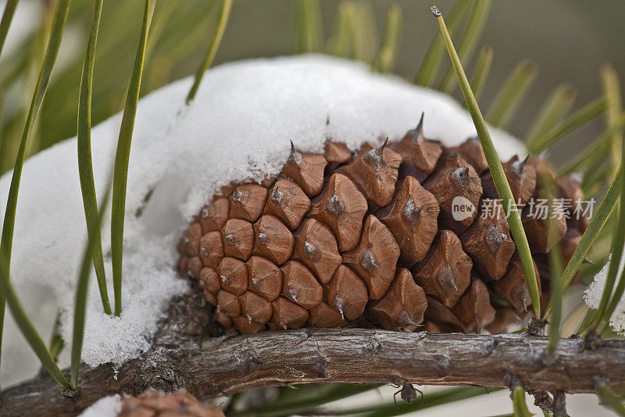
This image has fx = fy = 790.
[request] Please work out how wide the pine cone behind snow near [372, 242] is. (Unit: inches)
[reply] Something like 0.9 in.
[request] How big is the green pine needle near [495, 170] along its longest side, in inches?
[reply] I'd say 1.4 in.
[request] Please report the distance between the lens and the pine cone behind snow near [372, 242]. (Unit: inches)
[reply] 3.9 in or so.
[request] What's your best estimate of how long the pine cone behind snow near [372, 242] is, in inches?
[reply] close to 2.1 in
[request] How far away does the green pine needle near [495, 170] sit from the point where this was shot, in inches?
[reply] Somewhere near 3.5 in.
